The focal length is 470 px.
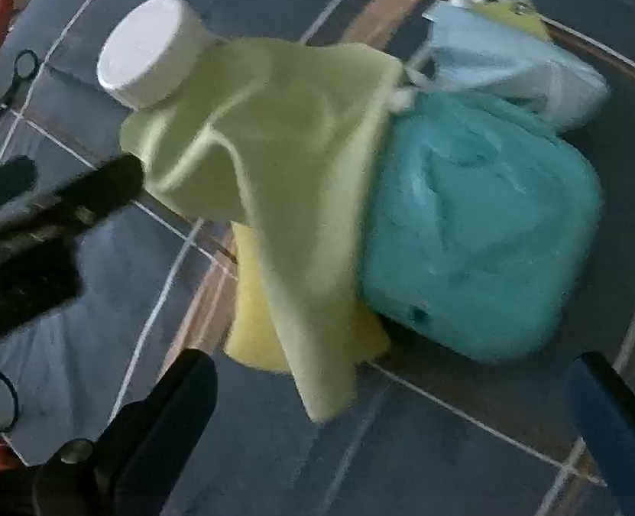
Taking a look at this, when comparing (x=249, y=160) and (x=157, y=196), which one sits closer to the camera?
(x=249, y=160)

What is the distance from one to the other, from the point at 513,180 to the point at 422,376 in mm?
116

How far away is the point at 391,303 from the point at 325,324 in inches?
0.90

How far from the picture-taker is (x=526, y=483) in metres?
0.200

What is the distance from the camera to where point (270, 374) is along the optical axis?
0.241 metres

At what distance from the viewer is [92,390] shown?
10.61 inches

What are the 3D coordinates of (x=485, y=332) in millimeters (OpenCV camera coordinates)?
(53, 24, 142)

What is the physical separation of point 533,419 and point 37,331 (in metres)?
0.315

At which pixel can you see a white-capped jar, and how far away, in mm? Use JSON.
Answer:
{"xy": [154, 58], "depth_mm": 167}

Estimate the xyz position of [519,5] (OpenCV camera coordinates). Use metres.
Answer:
(0.108, -0.138, 0.213)

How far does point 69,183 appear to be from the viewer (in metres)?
0.143

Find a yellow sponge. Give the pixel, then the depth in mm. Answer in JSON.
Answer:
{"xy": [257, 318], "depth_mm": 217}

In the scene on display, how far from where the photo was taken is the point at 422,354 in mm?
222

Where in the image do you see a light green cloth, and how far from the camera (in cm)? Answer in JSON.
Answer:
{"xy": [273, 157], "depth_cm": 16.4}

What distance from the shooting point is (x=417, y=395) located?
0.722 ft

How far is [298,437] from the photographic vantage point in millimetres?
232

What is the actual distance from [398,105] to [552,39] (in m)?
0.147

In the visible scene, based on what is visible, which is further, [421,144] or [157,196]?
[157,196]

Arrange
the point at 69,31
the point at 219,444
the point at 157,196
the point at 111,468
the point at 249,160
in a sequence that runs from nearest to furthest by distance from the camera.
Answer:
1. the point at 111,468
2. the point at 249,160
3. the point at 157,196
4. the point at 219,444
5. the point at 69,31

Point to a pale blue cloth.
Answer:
(510,66)

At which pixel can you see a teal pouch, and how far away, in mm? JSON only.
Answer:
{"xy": [479, 234], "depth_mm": 143}

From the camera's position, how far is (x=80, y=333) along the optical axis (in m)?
0.277
